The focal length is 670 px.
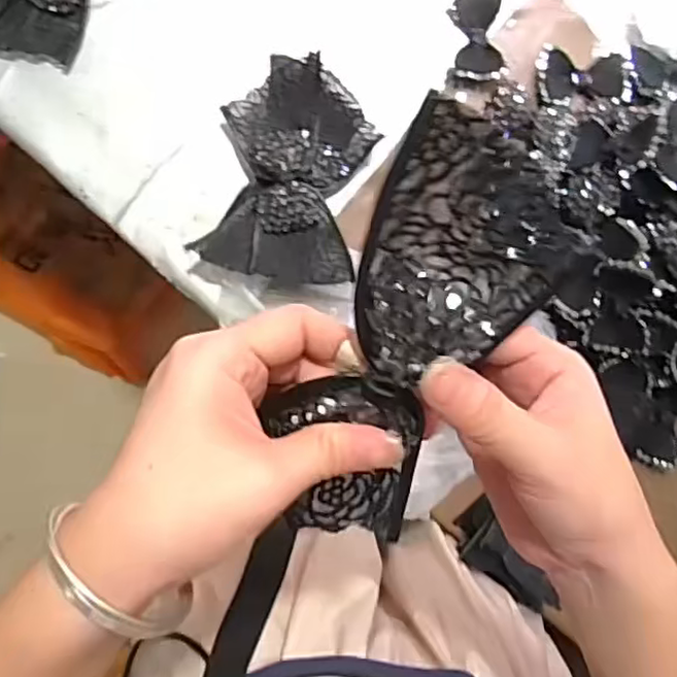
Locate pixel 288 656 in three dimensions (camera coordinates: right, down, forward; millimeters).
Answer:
(-28, 209, 446)

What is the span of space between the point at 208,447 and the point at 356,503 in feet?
0.313

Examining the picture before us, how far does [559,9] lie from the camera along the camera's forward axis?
63.9 centimetres

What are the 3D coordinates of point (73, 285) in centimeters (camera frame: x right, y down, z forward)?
(-46.9, -9.8, 129.2)

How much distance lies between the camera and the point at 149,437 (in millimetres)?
240

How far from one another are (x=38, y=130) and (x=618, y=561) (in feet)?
2.018

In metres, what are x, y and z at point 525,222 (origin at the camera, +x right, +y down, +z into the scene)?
(0.070, -0.043, 0.239)

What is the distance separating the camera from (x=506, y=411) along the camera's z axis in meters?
0.243

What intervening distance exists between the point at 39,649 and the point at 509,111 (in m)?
0.568

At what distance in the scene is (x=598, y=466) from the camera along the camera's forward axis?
254 millimetres

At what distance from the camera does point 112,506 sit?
0.769 ft

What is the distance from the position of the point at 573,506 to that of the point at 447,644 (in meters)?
0.274

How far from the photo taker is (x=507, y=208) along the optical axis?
0.236 metres

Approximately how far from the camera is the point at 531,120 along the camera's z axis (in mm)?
621

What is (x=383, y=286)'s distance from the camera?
0.797ft

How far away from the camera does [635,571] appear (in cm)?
26.1
